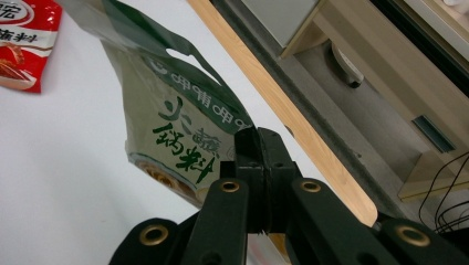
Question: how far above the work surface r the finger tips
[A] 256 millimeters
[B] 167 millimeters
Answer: [A] 256 millimeters

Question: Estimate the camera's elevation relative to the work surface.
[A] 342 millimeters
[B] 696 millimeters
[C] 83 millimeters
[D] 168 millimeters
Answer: [A] 342 millimeters

